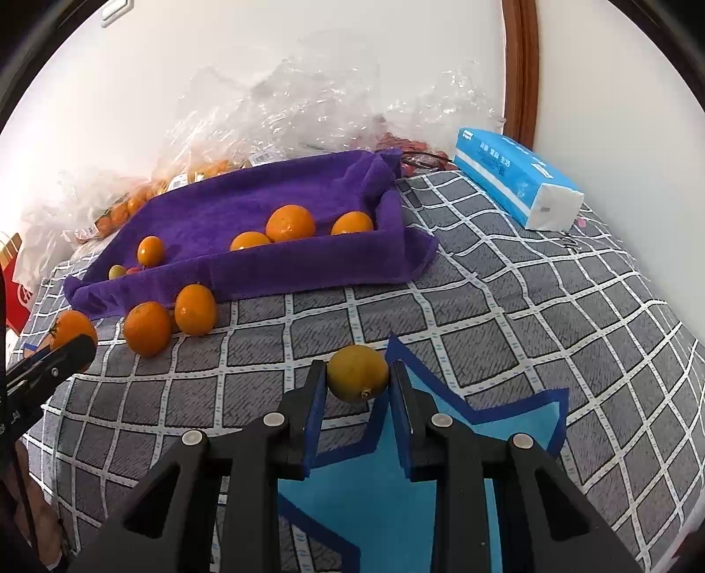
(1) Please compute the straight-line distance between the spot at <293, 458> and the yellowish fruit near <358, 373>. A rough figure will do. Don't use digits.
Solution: Two inches.
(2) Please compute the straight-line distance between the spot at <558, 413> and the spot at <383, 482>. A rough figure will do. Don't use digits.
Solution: Four inches.
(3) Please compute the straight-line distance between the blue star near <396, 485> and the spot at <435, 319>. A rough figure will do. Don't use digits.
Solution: Four inches.
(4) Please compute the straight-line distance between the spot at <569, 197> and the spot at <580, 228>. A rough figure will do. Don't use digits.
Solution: Three inches.
